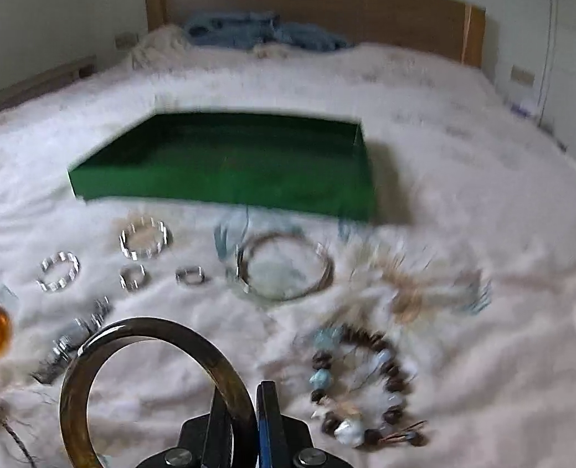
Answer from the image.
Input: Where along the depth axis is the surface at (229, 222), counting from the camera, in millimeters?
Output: 284 millimeters
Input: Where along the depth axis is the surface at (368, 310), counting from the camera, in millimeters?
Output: 210 millimeters
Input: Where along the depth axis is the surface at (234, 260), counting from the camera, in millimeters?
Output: 246 millimeters
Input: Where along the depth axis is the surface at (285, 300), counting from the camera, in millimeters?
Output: 215 millimeters
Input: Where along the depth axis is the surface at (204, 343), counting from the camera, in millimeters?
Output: 101 millimeters
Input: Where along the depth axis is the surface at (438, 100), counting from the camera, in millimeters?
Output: 862 millimeters
